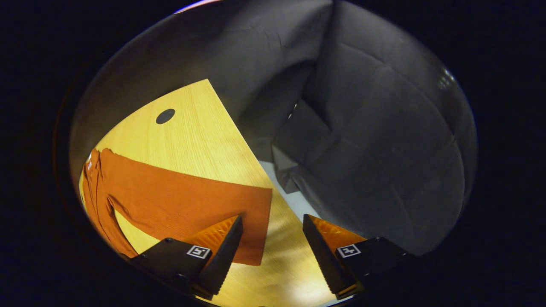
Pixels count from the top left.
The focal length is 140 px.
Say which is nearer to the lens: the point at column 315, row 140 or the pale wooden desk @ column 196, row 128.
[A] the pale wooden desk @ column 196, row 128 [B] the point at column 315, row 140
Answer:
A
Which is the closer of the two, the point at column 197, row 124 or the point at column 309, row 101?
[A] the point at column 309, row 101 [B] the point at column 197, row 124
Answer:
B
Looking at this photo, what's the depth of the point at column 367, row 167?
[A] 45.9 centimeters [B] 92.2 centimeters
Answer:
A
